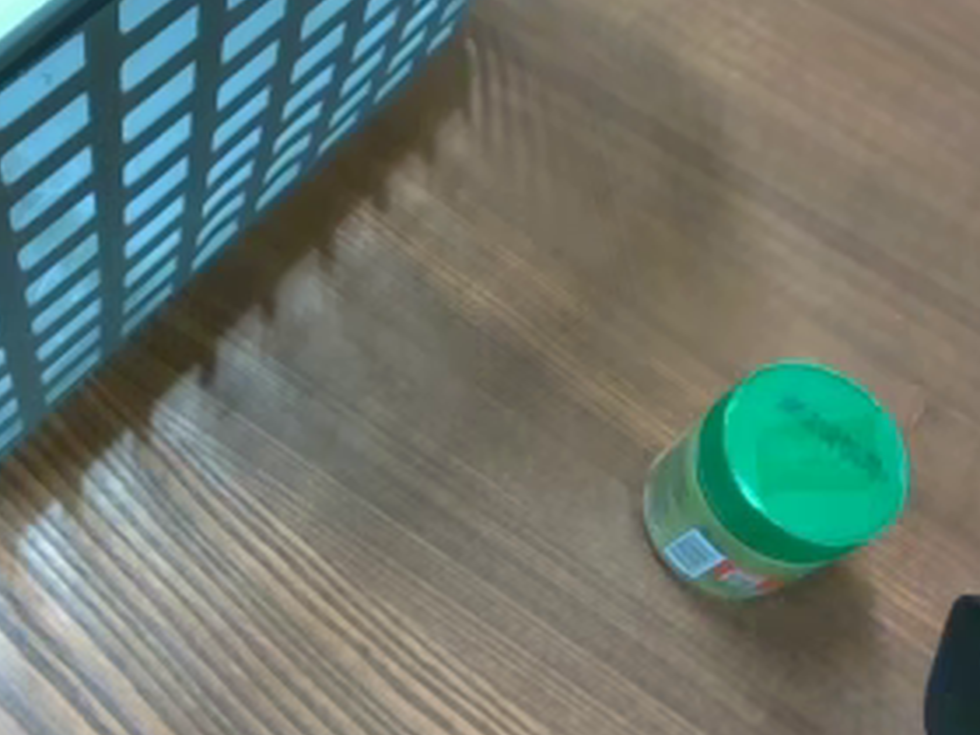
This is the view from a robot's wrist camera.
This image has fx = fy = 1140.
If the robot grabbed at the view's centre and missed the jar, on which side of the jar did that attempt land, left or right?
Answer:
Left.
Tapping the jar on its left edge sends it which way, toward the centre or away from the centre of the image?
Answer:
Away from the centre.
